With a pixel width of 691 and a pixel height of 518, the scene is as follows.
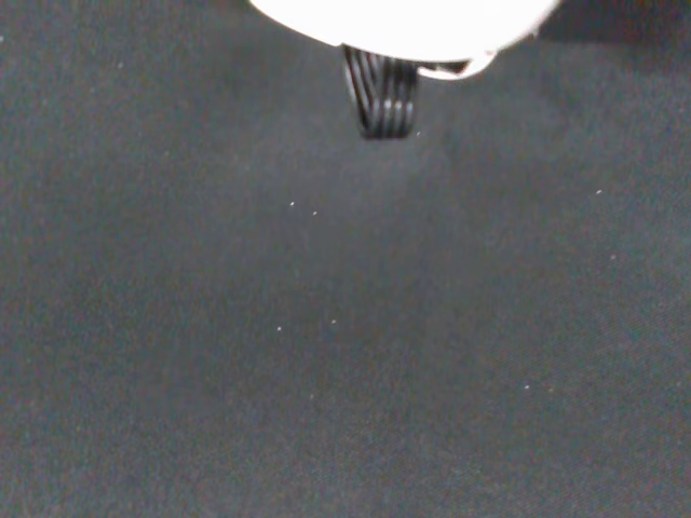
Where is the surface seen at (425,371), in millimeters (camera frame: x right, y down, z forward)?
(22, 32, 187)

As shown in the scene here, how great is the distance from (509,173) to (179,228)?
0.101 meters

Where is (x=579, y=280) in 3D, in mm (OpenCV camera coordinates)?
(67, 6, 193)

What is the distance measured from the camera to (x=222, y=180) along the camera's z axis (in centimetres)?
20.3

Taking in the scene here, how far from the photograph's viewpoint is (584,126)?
20.5 centimetres

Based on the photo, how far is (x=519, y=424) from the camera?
18.3 cm

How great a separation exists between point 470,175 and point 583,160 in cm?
3.5

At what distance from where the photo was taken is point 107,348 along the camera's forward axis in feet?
0.624

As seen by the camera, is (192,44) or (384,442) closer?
(384,442)

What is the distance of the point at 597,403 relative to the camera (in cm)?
18.4

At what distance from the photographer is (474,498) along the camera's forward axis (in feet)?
0.586

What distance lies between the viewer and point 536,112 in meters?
0.207

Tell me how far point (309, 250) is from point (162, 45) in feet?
0.276

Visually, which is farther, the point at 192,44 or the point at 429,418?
the point at 192,44

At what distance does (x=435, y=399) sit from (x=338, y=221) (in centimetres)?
5.9

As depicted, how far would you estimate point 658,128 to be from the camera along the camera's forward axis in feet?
0.672

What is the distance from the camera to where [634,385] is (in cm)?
18.6

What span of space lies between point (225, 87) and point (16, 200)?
0.072 metres

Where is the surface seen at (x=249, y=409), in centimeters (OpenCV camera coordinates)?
(-2.8, 4.2, 18.5)

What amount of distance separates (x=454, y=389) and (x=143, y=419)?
87 millimetres
